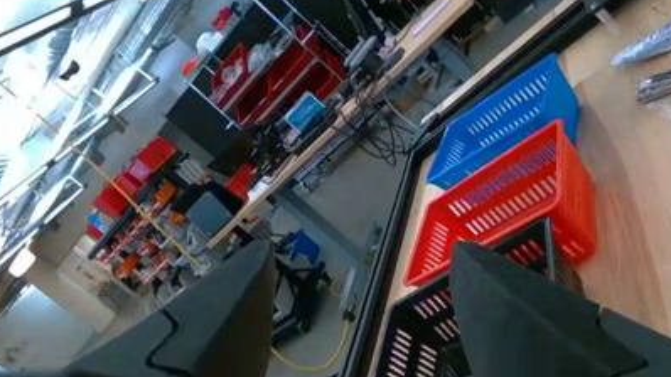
depth of the surface at <181, 332> (meters): 0.07
viewer distance to the surface at <24, 217> (meters): 4.18
greater camera distance (the surface at <280, 263>, the surface at <574, 127>): surface at <280, 263>
direct distance the surface at <498, 329>–the surface at <181, 332> (meters): 0.05
